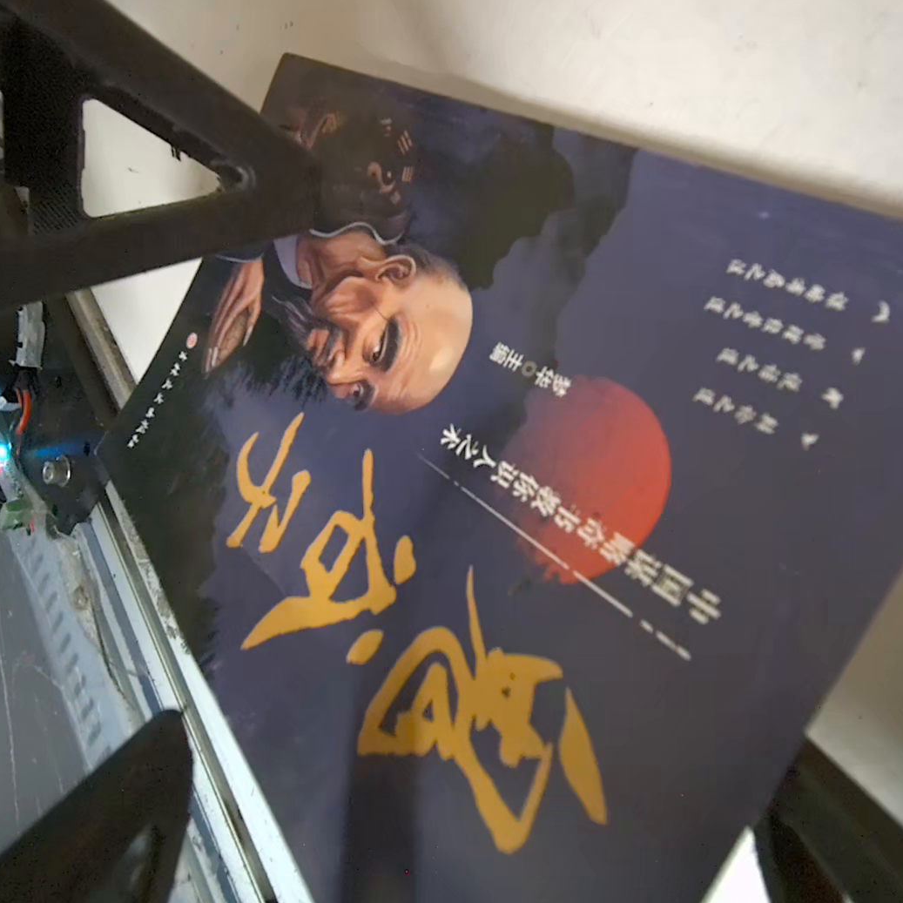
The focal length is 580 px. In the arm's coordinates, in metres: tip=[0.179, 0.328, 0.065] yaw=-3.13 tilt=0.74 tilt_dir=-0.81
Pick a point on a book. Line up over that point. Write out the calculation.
Book: at (539, 442)
Spot straight below the gripper: (499, 710)
Gap right in the picture ≈ 0.004 m
Gap up in the picture ≈ 0.046 m
Picture right, in the arm's axes = (cos(yaw), sin(yaw)) = (cos(-3.13), sin(-3.13)) = (-1.000, -0.012)
Picture up, in the arm's axes = (-sin(yaw), cos(yaw)) = (0.012, -1.000)
Move = gap right × picture right + gap up × picture up = 0.004 × (-1.000, -0.012) + 0.046 × (0.012, -1.000) = (-0.003, -0.046) m
New position = tip + move = (0.179, 0.328) + (-0.003, -0.046) = (0.176, 0.282) m
Length of the move = √((-0.003)² + (-0.046)²) = 0.046 m
Lined up already (within 0.02 m)? 0.046 ≥ 0.02, so no
